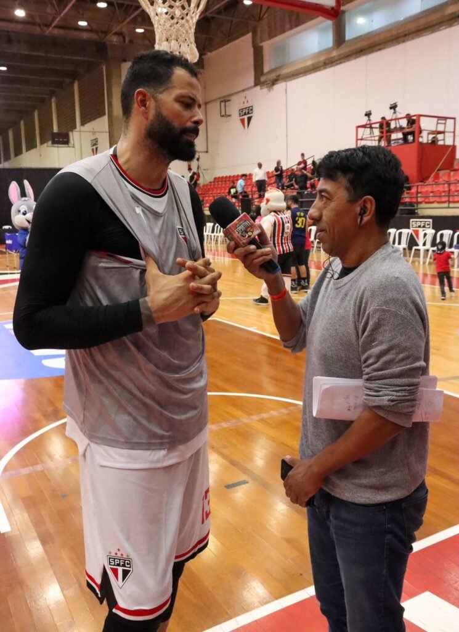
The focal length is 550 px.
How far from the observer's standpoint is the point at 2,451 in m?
3.71

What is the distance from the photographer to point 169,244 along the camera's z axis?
151cm

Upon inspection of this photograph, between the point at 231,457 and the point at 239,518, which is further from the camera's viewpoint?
the point at 231,457

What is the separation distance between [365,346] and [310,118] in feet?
64.1

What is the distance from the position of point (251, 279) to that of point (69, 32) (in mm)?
15304

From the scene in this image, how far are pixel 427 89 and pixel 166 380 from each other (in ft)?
54.2

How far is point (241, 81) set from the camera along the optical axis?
2245cm

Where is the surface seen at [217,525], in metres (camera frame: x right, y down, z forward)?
(-0.06, 1.06, 2.81)

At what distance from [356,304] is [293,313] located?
381mm

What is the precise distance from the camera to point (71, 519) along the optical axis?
2883 mm

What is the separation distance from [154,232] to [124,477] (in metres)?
0.65

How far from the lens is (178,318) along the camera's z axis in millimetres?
1355

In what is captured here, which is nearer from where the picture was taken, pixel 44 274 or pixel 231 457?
pixel 44 274

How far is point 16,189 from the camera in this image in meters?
13.2

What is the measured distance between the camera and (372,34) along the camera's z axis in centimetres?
1664

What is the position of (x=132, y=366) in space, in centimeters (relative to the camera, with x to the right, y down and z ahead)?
(-25, 13, 144)

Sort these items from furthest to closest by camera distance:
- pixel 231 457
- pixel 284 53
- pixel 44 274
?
pixel 284 53 → pixel 231 457 → pixel 44 274

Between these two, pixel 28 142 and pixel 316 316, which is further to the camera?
pixel 28 142

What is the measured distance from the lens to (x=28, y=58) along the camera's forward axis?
906 inches

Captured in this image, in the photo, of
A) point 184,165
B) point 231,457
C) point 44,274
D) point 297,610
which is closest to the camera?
point 44,274

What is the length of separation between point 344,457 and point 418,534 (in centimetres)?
167

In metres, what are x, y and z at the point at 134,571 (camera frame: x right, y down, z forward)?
(-0.25, 0.68, 1.47)

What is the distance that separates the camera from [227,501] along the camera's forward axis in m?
3.03
